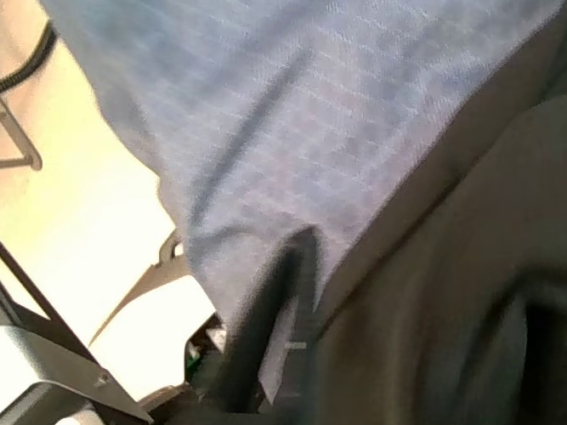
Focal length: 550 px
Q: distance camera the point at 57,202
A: approx. 1.350 m
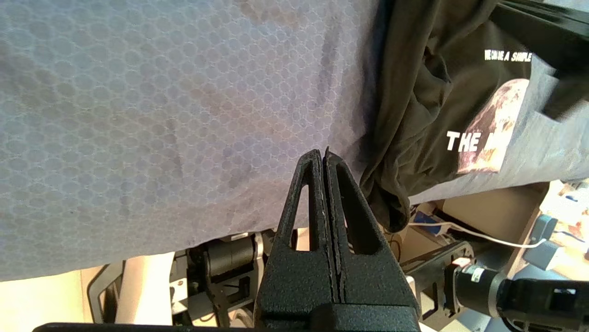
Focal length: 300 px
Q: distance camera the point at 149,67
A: approx. 0.145 m
